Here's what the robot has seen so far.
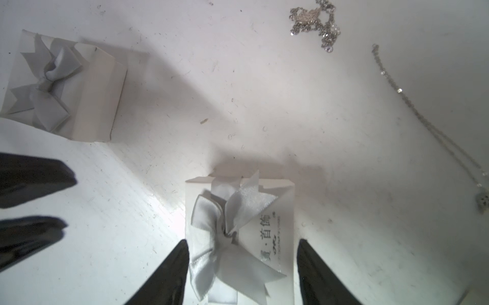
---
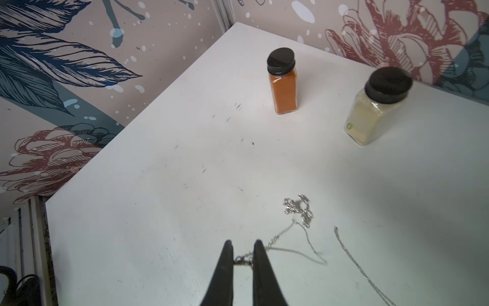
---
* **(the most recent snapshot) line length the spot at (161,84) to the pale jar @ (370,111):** 21.7 inches
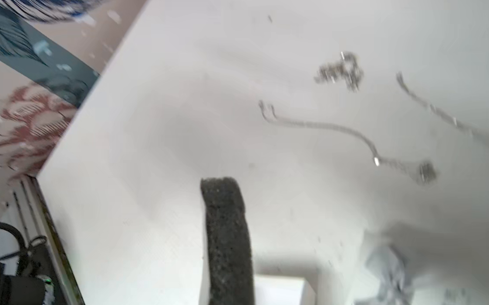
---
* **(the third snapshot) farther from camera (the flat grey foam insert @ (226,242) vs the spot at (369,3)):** the spot at (369,3)
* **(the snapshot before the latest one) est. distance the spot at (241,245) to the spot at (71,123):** 20.1 inches
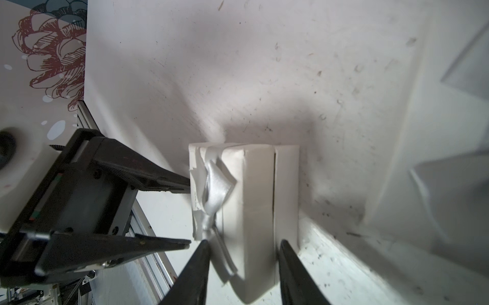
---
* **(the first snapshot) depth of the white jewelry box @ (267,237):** 4.6 inches
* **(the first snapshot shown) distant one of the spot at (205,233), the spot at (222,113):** the spot at (222,113)
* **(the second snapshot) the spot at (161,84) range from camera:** 21.4 inches
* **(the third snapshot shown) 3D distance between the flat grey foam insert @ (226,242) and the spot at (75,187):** 20.2 inches
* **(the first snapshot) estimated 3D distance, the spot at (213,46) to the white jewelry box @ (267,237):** 6.3 inches
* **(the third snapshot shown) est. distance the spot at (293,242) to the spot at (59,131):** 23.9 inches
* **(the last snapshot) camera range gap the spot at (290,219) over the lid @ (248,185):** 1.0 inches
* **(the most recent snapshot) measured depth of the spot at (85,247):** 4.2 inches
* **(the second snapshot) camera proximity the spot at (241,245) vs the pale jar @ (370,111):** the pale jar @ (370,111)
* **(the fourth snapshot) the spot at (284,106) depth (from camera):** 4.7 inches
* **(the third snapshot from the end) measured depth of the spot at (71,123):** 17.2 inches
